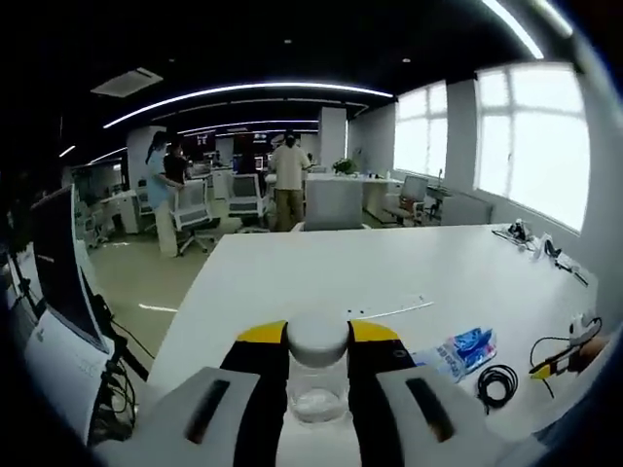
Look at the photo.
> Let me know the depth of the white table at (320, 271).
[A] 1.70 m
[B] 1.07 m
[C] 2.69 m
[D] 0.68 m
D
> How far back from the lens is the blue packet at (457, 353)?
[A] 0.04 m
[B] 0.08 m
[C] 0.15 m
[D] 0.30 m
D
> Depth to point (359, 81), please.
[A] 3.46 m
[B] 1.88 m
[C] 6.34 m
A
> Estimate the distance from the camera to point (243, 175).
[A] 2.33 m
[B] 9.70 m
[C] 6.03 m
[D] 3.75 m
A
> In this image, which is closer: point (395, 211) or point (277, 245)?
[A] point (395, 211)
[B] point (277, 245)
B
> Can you tell how far point (357, 335) is from the camera?
[A] 0.05 m
[B] 0.18 m
[C] 0.35 m
[D] 0.09 m
D
> What's the range from the camera to point (268, 80)?
[A] 3.03 m
[B] 1.79 m
[C] 1.06 m
[D] 0.62 m
A
> How far away from the viewer does point (300, 67) sit?
[A] 1.41 m
[B] 2.89 m
B
